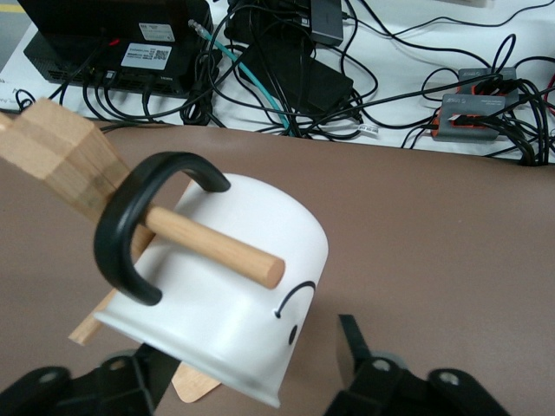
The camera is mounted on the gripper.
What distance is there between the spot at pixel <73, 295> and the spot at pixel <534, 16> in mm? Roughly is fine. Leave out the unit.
922
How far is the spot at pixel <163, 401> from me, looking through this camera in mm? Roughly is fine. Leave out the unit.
375
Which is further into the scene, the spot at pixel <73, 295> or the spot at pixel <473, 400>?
spot at pixel <73, 295>
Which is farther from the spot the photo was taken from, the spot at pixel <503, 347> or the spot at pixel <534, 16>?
spot at pixel <534, 16>
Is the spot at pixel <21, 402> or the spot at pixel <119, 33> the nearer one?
spot at pixel <21, 402>
